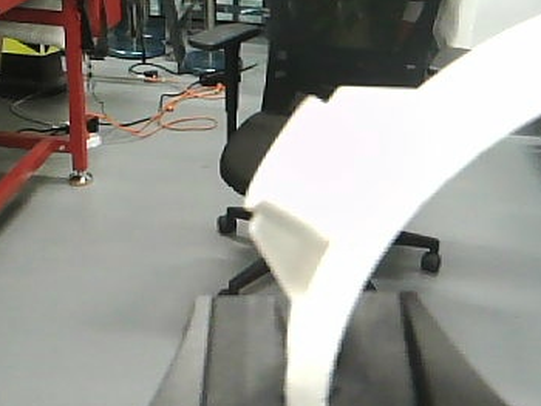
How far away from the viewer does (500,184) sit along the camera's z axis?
2.61 metres

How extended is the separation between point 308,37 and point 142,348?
0.90 metres

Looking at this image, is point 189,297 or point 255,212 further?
point 189,297

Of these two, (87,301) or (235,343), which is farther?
(87,301)

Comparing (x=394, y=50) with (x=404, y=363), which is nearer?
(x=404, y=363)

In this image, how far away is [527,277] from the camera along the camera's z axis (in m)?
2.13

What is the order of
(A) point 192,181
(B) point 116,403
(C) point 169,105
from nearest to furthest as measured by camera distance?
(B) point 116,403 → (A) point 192,181 → (C) point 169,105

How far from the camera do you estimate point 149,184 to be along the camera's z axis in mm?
2514

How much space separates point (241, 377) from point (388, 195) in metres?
0.03

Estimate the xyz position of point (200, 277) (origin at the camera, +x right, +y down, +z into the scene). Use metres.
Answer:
(-0.186, 0.196, 2.075)

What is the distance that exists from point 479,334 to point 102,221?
1.12 metres

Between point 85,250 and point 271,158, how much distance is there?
7.011 feet

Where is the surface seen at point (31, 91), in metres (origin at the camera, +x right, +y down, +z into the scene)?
(-0.962, -0.452, 3.130)

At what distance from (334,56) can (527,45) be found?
199.3cm

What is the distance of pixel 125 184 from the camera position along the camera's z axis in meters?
2.51

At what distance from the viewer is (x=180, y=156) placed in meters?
2.70

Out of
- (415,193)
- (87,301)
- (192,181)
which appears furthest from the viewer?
(192,181)

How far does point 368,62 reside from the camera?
203.8 cm

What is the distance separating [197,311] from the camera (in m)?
0.10

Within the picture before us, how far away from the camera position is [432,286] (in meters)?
2.08

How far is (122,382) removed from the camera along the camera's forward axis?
172.0 cm

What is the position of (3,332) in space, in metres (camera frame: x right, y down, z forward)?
(-0.619, 0.300, 1.860)
